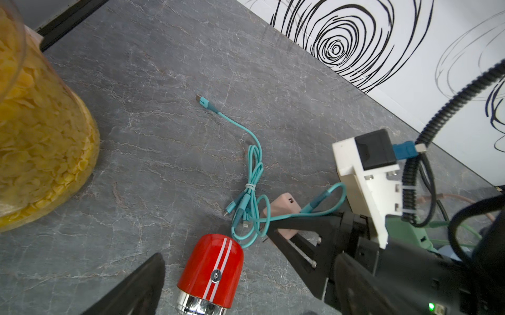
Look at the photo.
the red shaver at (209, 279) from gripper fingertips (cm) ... 10
